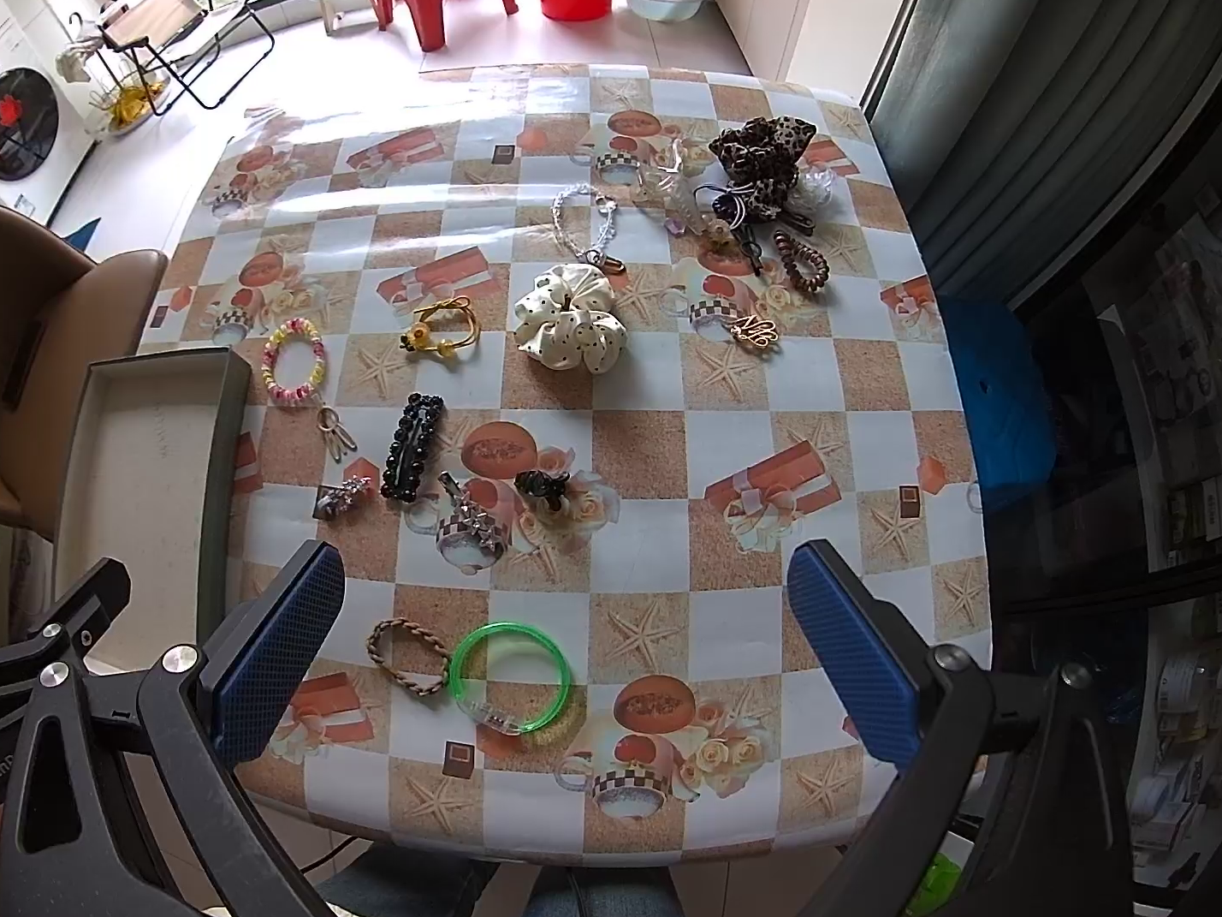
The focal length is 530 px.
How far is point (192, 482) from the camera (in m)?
0.355
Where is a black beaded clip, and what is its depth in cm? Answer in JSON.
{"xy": [413, 439], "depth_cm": 36.3}
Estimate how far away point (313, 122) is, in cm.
50.6
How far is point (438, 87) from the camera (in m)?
0.508
